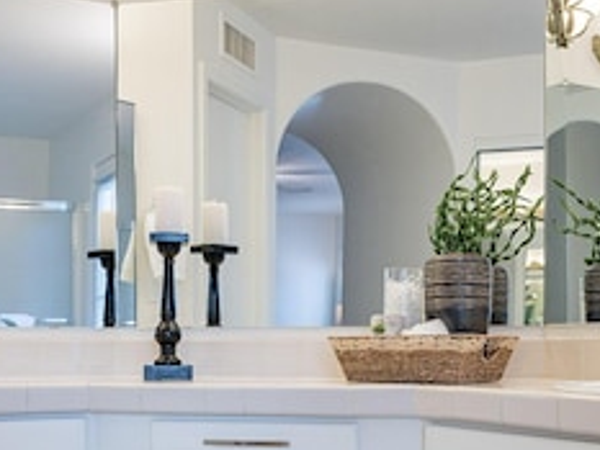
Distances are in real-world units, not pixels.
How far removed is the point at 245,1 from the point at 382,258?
2.57 ft

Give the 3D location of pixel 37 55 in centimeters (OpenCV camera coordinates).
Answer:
(-69, -44, 271)

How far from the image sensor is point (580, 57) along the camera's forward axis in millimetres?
2272

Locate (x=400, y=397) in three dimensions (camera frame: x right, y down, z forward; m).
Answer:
(0.20, 0.34, 1.84)

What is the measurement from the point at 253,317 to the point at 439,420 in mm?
850

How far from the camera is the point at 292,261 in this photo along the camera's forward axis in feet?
8.32

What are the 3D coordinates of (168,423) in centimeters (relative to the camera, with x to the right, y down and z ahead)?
(-28, 42, 202)

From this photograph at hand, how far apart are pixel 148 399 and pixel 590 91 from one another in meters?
1.23

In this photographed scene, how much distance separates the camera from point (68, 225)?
8.66 ft

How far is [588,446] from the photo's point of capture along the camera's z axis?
1.43 metres

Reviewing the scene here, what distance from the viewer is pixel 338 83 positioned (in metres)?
2.56

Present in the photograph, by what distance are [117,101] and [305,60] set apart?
53cm

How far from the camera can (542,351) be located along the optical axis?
228 cm

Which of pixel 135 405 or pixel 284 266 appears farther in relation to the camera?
pixel 284 266

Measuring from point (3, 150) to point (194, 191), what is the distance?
0.51 metres

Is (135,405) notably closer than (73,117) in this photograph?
Yes

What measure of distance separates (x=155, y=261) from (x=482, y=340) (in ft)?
3.19

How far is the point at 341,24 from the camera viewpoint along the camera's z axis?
101 inches

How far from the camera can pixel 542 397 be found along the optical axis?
4.95 ft

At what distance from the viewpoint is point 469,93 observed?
2.44 m
